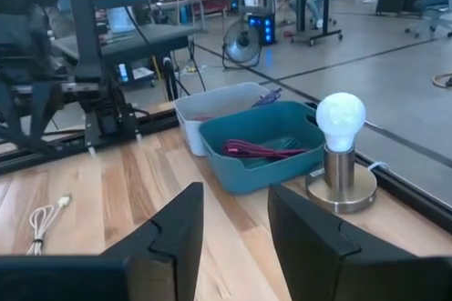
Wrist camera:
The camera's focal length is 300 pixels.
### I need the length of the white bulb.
0.078 m

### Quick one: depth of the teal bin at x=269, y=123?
0.567 m

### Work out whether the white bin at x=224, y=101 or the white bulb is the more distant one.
The white bin

